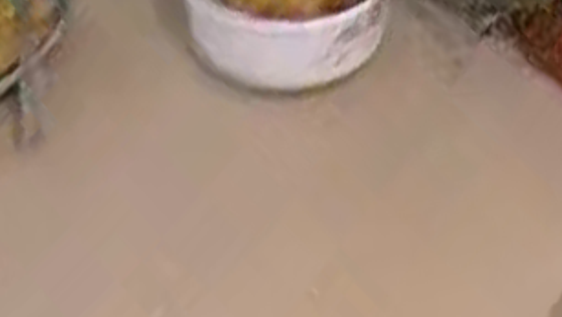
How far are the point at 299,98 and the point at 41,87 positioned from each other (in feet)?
0.57

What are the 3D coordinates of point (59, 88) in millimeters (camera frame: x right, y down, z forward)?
(-151, -47, 899)

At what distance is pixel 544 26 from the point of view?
83.9 cm

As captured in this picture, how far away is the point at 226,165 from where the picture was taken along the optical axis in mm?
918

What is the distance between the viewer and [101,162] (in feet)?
3.02

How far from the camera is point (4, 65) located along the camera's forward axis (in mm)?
895

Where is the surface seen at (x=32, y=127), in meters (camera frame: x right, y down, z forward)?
(-0.168, -0.021, 0.892)

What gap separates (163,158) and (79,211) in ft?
0.24

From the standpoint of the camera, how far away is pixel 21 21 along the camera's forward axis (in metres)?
0.89

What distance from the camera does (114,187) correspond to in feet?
3.02

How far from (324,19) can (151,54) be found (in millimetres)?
129

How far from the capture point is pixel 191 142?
92.6 centimetres

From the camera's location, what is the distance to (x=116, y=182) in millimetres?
924

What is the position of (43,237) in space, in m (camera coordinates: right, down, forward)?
(-0.180, 0.060, 1.001)

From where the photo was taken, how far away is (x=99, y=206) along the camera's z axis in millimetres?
922
